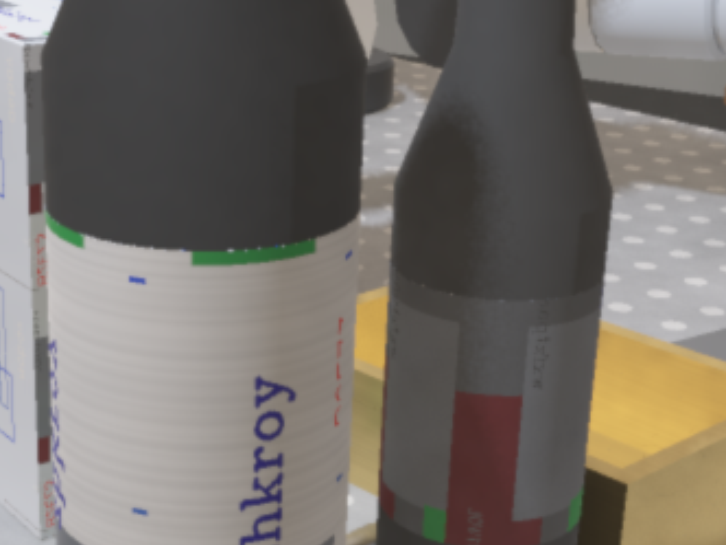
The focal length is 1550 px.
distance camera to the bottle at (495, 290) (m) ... 0.418
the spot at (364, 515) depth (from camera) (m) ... 0.543
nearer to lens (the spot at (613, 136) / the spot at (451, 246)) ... spot at (451, 246)
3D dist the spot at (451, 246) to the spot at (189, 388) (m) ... 0.099
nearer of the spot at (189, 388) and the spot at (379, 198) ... spot at (189, 388)
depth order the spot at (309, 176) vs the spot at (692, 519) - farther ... spot at (692, 519)
